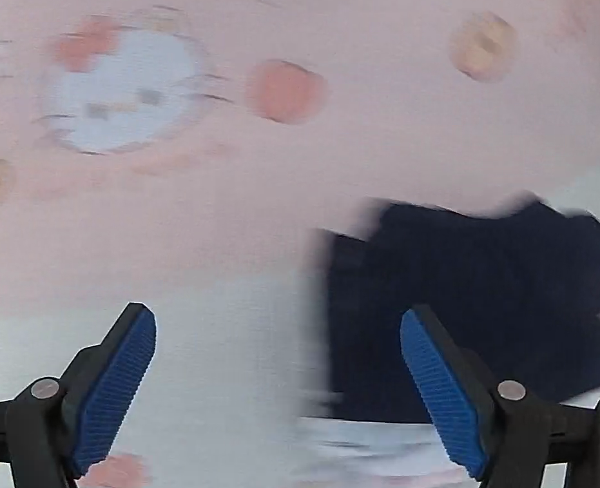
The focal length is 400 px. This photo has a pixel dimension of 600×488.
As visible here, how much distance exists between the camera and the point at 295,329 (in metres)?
0.29

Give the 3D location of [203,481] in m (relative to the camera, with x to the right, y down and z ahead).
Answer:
(-0.061, 0.160, 0.226)

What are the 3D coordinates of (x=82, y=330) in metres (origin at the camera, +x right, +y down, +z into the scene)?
(-0.178, 0.075, 0.288)

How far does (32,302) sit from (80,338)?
7.2 cm

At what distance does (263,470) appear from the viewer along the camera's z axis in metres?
0.23

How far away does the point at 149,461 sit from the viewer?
9.14 inches

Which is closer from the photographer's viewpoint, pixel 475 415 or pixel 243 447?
pixel 475 415

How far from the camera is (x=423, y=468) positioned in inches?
8.69

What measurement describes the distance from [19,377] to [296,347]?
23.8 cm

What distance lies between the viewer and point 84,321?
292 mm

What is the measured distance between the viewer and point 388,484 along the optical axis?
0.724ft

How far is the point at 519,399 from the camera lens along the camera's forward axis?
70 millimetres

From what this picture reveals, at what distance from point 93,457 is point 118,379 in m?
0.02

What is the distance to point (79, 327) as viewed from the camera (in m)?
0.29

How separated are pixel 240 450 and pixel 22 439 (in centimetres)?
21.0

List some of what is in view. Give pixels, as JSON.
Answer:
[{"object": "folded navy garment", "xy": [470, 301]}]
